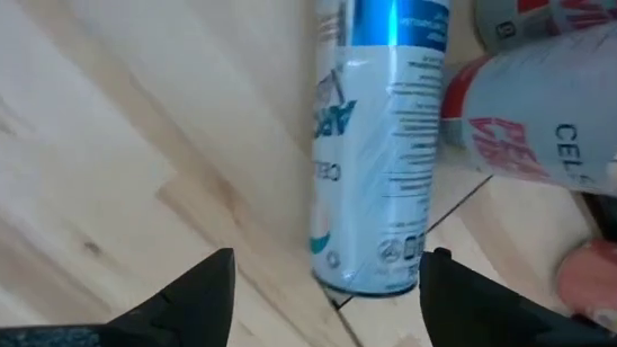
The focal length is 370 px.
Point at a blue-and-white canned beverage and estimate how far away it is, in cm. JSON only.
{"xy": [375, 169], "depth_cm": 15.0}
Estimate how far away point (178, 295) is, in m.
0.073
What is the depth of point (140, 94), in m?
0.213
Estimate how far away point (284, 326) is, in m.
0.266
